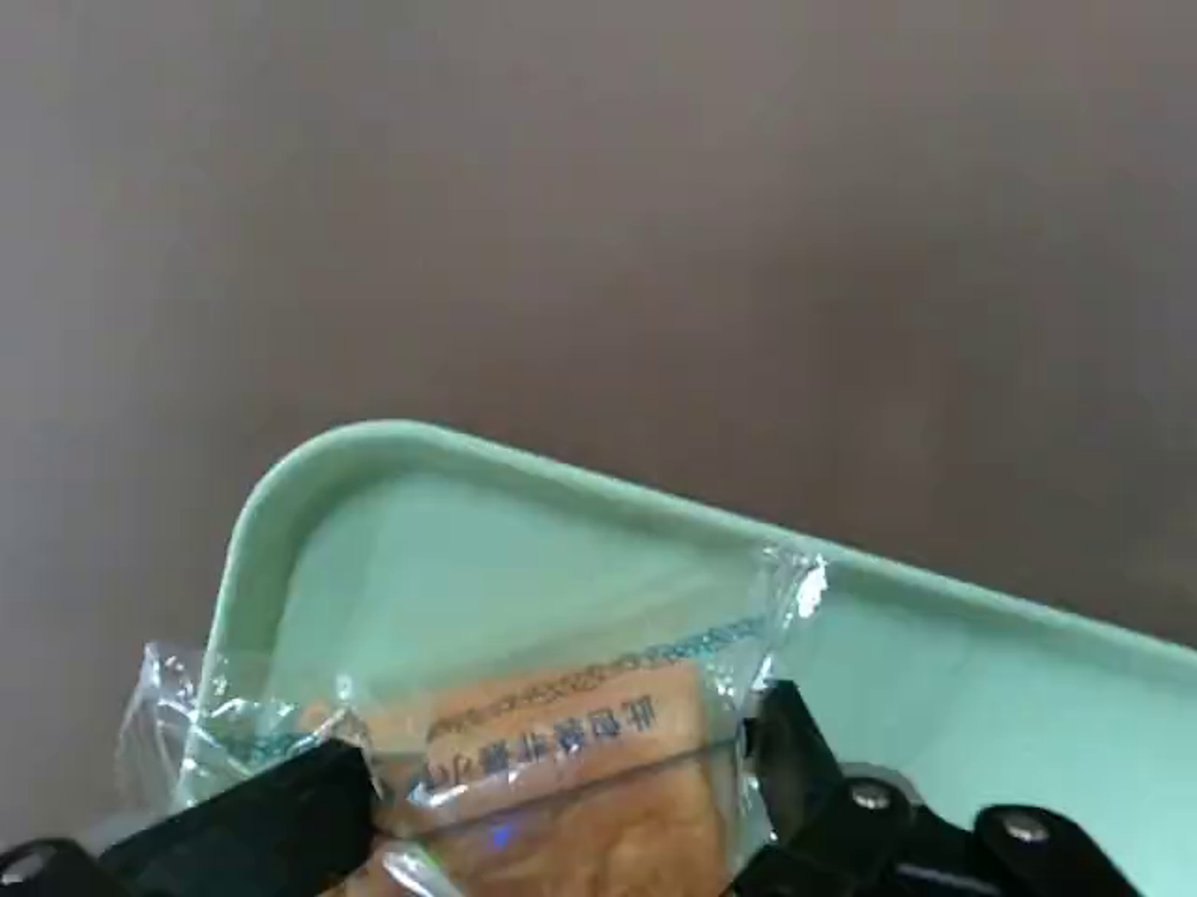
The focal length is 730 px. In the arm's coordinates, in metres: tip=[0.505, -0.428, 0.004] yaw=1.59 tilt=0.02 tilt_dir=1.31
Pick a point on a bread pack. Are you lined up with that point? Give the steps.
Bread pack: pixel (562, 748)
Where the gripper would land: (563, 693)
Offset right in the picture ≈ 0.001 m
Offset up in the picture ≈ 0.000 m
Picture right, in the arm's axes = (cos(yaw), sin(yaw)) = (cos(1.59), sin(1.59)) = (-0.019, 1.000)
Picture up, in the arm's axes = (-sin(yaw), cos(yaw)) = (-1.000, -0.019)
Move = offset right × picture right + offset up × picture up = 0.001 × (-0.019, 1.000) + 0.000 × (-1.000, -0.019) = (0.000, 0.001) m
New position = tip + move = (0.505, -0.428) + (0.000, 0.001) = (0.505, -0.427) m
Distance to move = √(0.000² + 0.001²) = 0.001 m
Lined up (within 0.02 m)? 0.001 < 0.02, so yes
